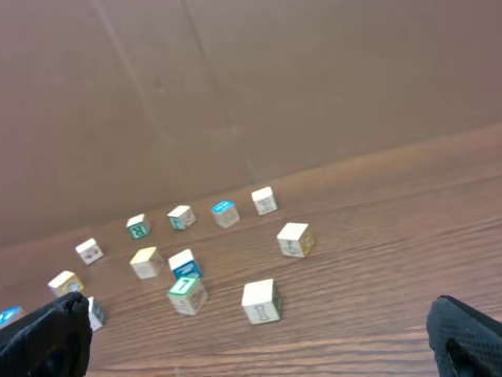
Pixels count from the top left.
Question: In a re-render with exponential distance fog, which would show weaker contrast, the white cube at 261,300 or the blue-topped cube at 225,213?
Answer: the blue-topped cube

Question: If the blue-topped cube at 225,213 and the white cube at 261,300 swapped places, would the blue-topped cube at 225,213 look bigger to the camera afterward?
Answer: yes

